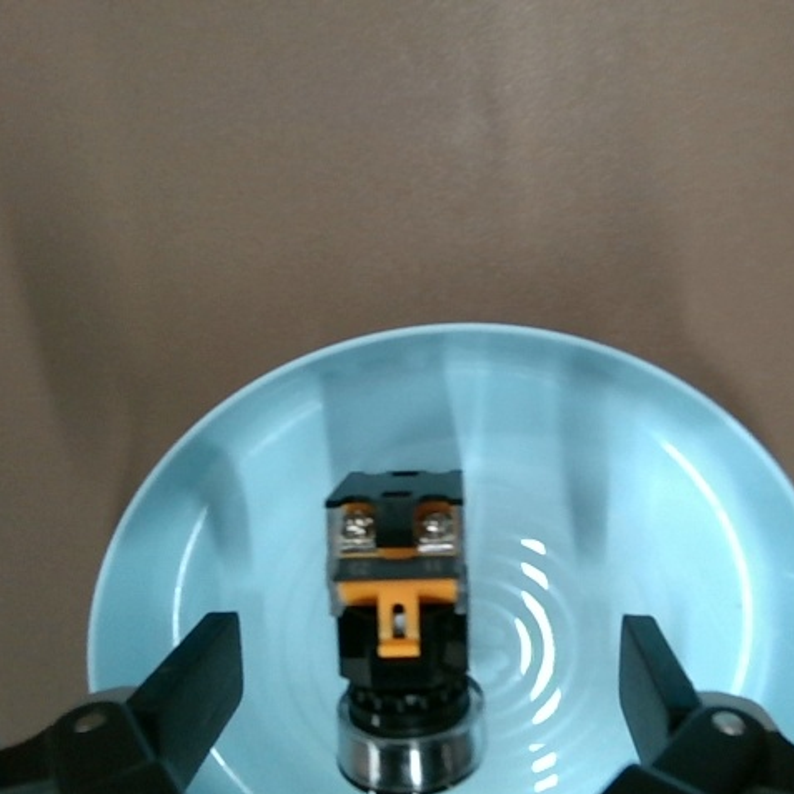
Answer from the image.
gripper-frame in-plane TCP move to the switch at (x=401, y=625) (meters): left: 0.004; up: 0.019
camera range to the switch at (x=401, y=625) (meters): 0.136
